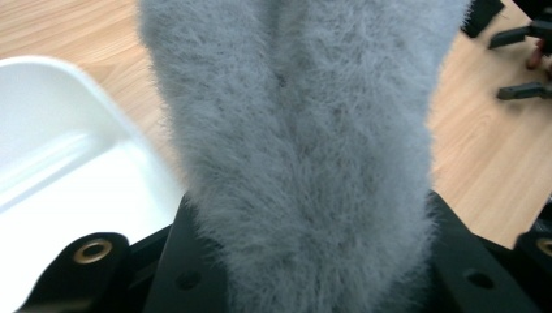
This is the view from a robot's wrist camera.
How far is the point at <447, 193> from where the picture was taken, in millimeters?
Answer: 312 millimeters
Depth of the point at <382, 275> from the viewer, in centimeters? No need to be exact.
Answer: 6 centimeters
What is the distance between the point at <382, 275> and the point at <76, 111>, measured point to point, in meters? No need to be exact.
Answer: 0.27 meters
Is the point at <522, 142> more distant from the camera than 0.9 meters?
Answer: no
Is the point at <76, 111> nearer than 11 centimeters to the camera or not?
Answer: no
